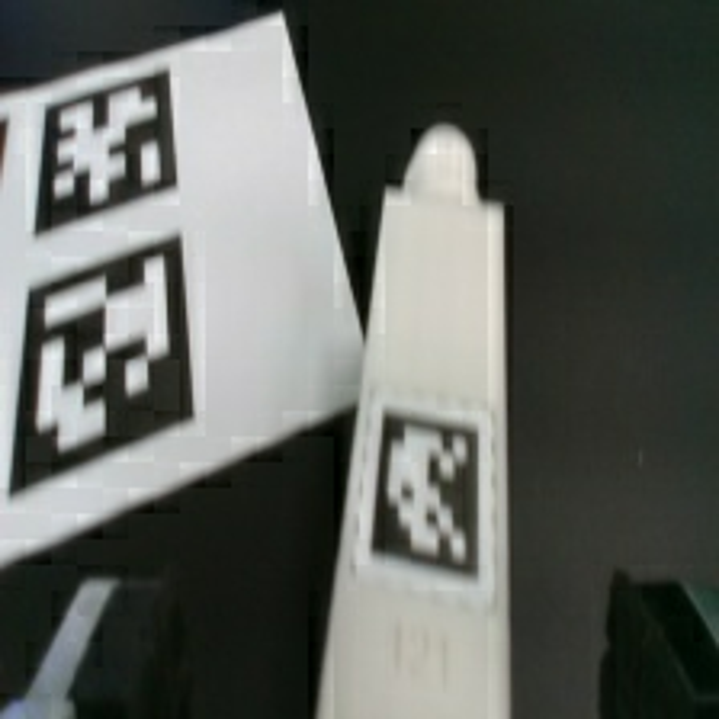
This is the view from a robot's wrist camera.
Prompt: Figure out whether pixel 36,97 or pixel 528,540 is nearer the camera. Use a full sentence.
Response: For pixel 528,540 versus pixel 36,97, closer to the camera is pixel 528,540.

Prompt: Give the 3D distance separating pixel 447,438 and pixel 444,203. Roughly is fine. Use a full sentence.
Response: Pixel 447,438 and pixel 444,203 sit about 41 millimeters from each other.

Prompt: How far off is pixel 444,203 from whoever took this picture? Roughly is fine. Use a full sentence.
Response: Seen from the camera, pixel 444,203 lies at a depth of 128 millimeters.

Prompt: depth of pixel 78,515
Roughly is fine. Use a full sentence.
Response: The image puts pixel 78,515 at a depth of 130 millimeters.

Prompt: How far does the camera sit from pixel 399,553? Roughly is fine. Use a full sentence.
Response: In camera coordinates, pixel 399,553 has a depth of 92 millimeters.

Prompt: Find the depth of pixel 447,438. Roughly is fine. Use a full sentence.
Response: The distance from the camera to pixel 447,438 is 102 millimeters.

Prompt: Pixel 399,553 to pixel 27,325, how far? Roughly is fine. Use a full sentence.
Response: The distance separating pixel 399,553 and pixel 27,325 is roughly 129 millimeters.

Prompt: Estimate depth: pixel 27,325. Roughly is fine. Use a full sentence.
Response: The camera sees pixel 27,325 at a depth of 155 millimeters.

